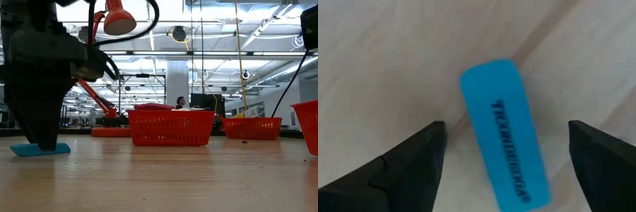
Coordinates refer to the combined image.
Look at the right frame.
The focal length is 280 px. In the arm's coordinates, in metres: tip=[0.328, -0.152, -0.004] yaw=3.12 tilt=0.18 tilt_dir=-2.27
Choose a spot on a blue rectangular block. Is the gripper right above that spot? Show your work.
Blue rectangular block: pixel (507, 138)
Spot straight below the gripper: (504, 129)
Offset right in the picture ≈ 0.001 m
Offset up in the picture ≈ -0.004 m
Picture right, in the arm's axes = (cos(yaw), sin(yaw)) = (cos(3.12), sin(3.12)) = (-1.000, 0.022)
Picture up, in the arm's axes = (-sin(yaw), cos(yaw)) = (-0.022, -1.000)
Move = offset right · picture right + offset up · picture up = 0.001 · (-1.000, 0.022) + (-0.004) · (-0.022, -1.000) = (-0.001, 0.004) m
Target = tip + move = (0.328, -0.152) + (-0.001, 0.004) = (0.327, -0.148) m
Distance to move = √((-0.001)² + 0.004²) = 0.004 m
Lined up (within 0.02 m)? 0.004 < 0.02, so yes
